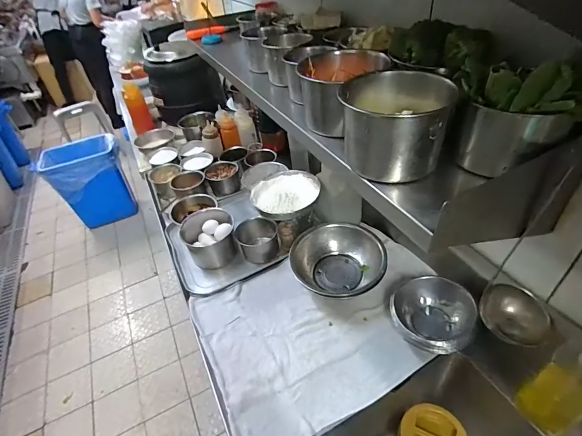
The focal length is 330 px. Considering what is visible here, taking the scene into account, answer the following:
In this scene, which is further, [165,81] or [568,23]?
[165,81]

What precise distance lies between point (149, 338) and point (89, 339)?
0.318 m

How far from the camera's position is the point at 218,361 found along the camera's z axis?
743 millimetres

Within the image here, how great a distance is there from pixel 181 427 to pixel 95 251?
1413 millimetres

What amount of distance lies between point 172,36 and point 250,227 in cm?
151.0

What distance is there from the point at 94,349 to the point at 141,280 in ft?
1.485

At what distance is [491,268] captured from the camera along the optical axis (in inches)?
27.08

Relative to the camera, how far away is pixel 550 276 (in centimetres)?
61.4

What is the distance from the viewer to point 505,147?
0.449 metres

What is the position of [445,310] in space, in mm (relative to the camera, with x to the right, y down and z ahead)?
(343, 206, 743)

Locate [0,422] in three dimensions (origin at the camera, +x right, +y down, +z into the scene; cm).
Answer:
(-126.9, 89.8, 146.4)

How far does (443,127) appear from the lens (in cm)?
43.6

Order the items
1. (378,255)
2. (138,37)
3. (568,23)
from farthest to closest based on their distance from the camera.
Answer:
(138,37), (378,255), (568,23)

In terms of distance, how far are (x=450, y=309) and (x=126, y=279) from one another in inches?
73.79

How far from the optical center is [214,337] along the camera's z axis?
79.0 centimetres

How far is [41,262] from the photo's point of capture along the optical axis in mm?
2234

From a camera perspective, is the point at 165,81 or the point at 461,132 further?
the point at 165,81

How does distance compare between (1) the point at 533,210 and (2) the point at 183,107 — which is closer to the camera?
(1) the point at 533,210

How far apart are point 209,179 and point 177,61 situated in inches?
23.76

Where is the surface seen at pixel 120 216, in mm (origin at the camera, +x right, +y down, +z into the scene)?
(-1233, -9, 2425)

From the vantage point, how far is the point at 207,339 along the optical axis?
786 millimetres

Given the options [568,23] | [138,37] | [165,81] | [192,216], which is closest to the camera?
[568,23]

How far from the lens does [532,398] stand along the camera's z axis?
0.596m
